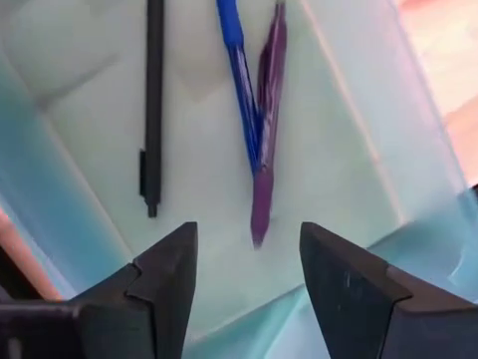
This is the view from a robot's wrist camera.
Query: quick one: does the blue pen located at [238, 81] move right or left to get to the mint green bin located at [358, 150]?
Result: right
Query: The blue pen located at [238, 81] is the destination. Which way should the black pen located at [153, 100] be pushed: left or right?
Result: right
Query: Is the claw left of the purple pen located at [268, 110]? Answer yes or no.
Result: yes
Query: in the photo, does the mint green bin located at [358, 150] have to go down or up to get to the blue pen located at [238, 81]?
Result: up
